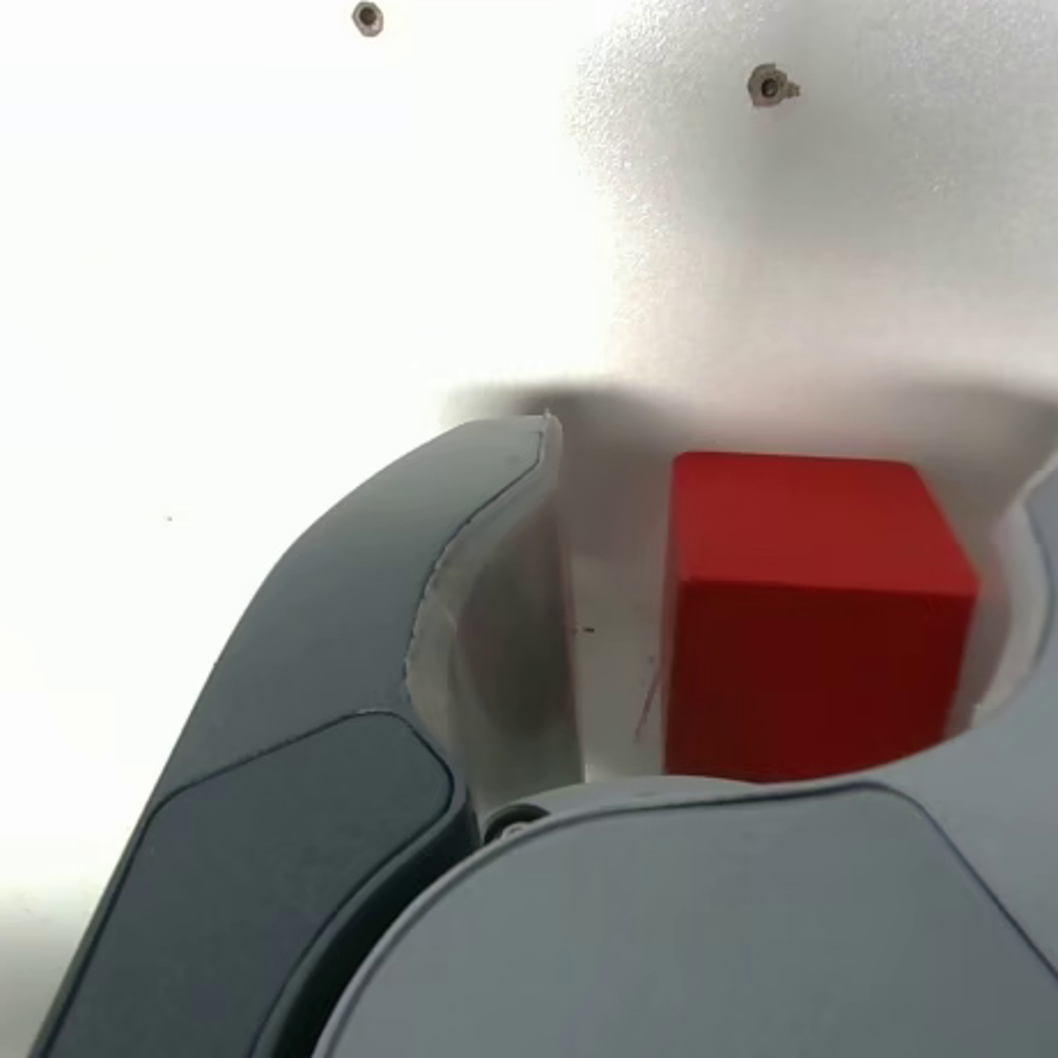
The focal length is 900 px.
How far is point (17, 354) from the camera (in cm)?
15.9
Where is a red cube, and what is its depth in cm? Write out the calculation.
Location: (815, 611)
Edges: (669, 614), (969, 625)
Size in pixels = sqrt((969 - 669)**2 + (625 - 614)**2) = 300 px
Real size ~ 3.8 cm
Depth = focal length * real size / size in pixels = 900 * 3.8 / 300 = 11.4 cm
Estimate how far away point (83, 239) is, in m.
0.15
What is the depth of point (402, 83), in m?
0.13
